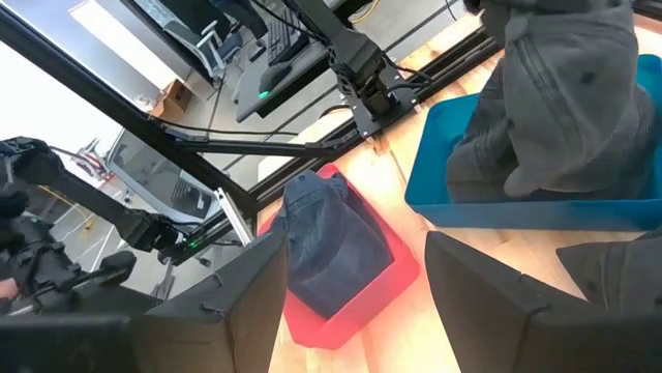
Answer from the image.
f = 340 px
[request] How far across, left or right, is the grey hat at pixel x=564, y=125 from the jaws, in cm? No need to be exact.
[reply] 17 cm right
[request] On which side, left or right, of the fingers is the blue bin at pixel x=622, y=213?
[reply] right
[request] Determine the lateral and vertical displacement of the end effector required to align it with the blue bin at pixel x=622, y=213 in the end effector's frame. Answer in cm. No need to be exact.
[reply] 26 cm right; 7 cm down
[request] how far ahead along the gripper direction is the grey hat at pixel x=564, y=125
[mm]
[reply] ~161 mm
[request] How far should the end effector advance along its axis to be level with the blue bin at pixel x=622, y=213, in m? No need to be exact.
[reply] ~0.18 m
